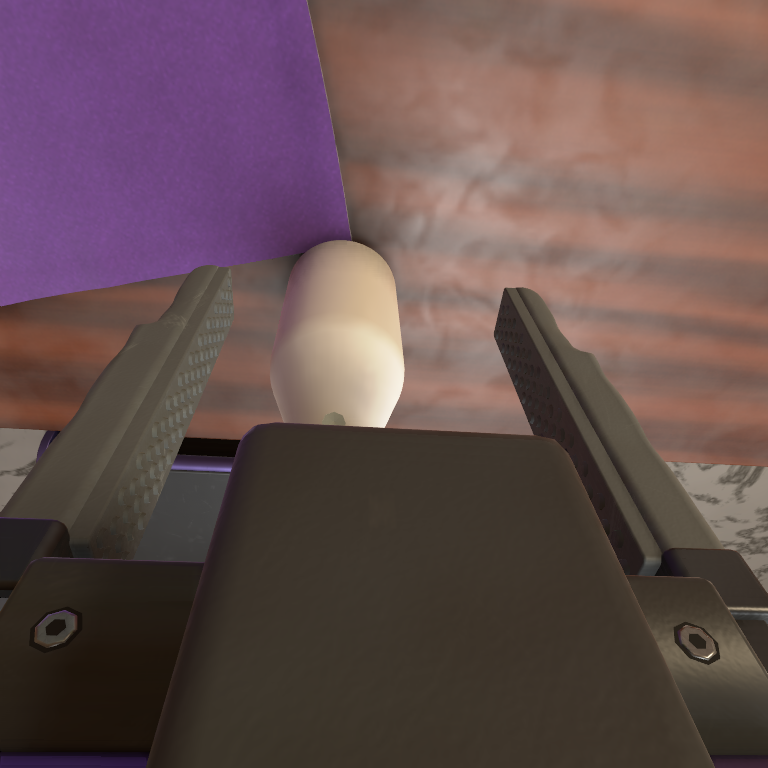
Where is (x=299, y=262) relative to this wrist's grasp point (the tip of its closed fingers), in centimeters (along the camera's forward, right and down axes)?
(12.1, -4.0, -3.9)

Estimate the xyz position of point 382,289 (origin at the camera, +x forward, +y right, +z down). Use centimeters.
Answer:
(26.3, -0.1, -4.5)

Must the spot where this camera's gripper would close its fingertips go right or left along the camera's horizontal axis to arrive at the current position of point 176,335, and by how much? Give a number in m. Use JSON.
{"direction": "left", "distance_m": 0.042}

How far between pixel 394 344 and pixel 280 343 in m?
0.048

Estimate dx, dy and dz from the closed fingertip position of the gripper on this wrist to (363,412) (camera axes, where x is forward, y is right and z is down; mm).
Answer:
(37, -3, 36)

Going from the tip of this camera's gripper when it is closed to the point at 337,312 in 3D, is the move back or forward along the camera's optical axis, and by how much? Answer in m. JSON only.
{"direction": "forward", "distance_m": 0.061}

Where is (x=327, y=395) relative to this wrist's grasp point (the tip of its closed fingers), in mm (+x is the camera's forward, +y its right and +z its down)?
(36, -16, 29)

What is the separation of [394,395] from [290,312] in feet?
0.200

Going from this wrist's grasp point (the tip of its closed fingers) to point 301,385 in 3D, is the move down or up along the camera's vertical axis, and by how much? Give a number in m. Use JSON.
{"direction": "down", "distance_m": 0.025}

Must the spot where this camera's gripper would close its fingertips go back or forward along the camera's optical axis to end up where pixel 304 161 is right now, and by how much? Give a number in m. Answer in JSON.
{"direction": "forward", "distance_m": 0.102}

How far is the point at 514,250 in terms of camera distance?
0.990ft

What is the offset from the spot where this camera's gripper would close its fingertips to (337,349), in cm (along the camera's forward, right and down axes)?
(4.8, -1.3, 1.1)

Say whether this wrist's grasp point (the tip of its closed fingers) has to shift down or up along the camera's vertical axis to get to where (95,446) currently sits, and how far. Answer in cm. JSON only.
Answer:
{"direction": "down", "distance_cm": 3.5}

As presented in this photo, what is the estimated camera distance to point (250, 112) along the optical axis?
25.6 centimetres

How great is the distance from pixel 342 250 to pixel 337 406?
10.9 cm

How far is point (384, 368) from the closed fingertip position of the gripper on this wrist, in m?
0.058

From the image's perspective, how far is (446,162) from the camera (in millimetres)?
275

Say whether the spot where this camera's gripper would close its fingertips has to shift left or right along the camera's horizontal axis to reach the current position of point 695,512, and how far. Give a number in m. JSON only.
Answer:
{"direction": "right", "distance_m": 0.057}

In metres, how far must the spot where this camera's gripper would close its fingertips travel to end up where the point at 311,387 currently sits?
0.053

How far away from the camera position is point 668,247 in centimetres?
30.4
